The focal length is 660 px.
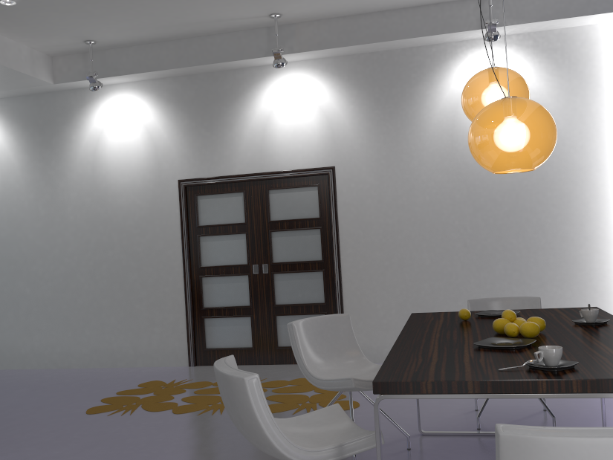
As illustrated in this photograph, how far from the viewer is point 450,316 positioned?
13.0 feet

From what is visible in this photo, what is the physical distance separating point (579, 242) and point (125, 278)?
15.7ft

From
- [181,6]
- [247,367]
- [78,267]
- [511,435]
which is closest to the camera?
[511,435]

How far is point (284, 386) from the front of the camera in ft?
19.4

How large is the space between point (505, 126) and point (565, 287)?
4.23m

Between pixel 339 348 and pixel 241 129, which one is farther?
pixel 241 129

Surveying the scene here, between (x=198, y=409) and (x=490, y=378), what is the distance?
11.5 feet

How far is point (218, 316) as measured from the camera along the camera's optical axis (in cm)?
717

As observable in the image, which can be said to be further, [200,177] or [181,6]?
[200,177]

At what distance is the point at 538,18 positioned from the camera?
6.16 metres

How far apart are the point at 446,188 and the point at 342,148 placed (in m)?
1.15

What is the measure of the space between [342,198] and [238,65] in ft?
5.89

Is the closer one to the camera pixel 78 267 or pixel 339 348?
pixel 339 348

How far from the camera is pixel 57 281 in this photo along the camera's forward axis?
7.60 m

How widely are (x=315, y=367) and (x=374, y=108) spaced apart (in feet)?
11.6

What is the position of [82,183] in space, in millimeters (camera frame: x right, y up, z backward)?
(-2562, 528, -7532)

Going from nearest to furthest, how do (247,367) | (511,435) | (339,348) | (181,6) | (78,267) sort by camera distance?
(511,435), (339,348), (181,6), (247,367), (78,267)

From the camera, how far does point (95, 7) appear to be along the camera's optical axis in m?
5.91

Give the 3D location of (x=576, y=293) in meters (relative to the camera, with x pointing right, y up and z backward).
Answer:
(2.59, -0.61, -6.35)

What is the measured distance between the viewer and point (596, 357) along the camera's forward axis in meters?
2.48

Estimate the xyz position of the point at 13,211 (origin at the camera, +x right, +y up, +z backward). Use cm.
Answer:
(-346, 22, -774)

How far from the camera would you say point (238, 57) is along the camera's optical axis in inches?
268

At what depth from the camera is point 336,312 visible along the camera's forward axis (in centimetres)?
689
